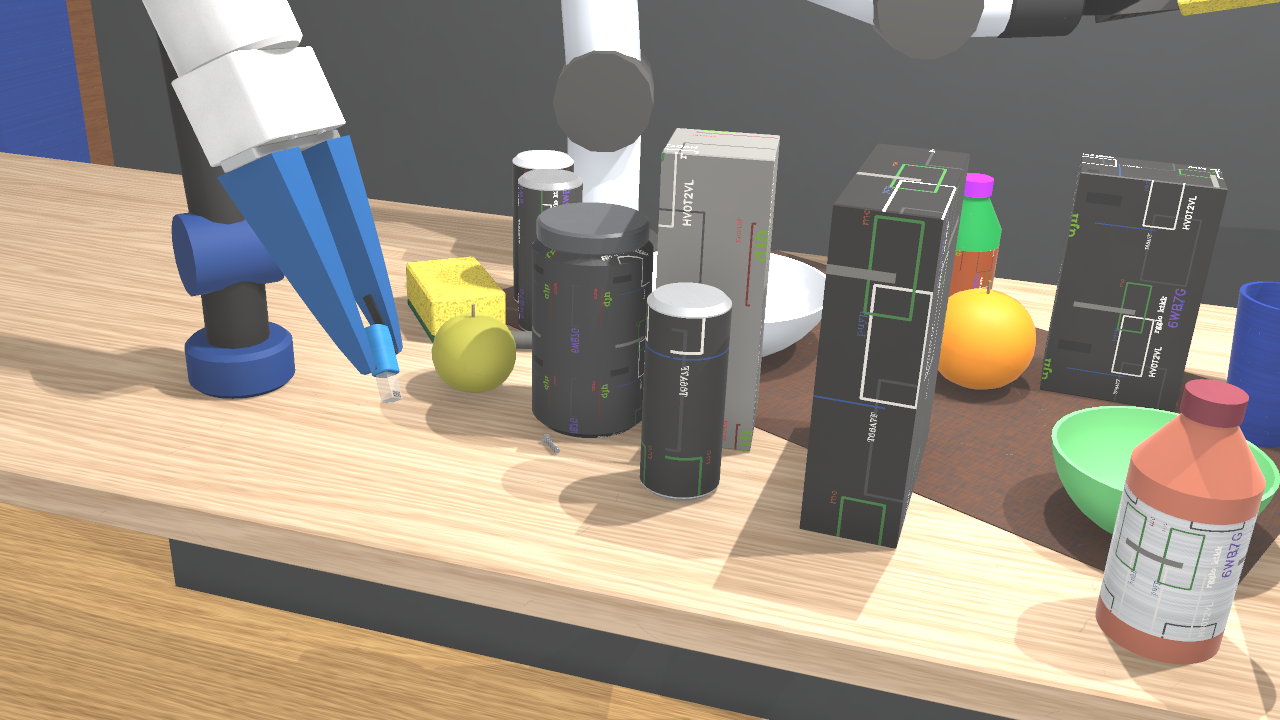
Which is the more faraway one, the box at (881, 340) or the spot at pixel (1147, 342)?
spot at pixel (1147, 342)
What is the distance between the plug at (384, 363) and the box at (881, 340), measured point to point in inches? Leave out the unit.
11.0
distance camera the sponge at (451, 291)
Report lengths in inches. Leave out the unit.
39.3
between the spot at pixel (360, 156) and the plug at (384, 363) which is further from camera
spot at pixel (360, 156)
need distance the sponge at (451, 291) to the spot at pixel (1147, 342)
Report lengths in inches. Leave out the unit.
21.7
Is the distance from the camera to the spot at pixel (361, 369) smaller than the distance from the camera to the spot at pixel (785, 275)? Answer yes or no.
Yes
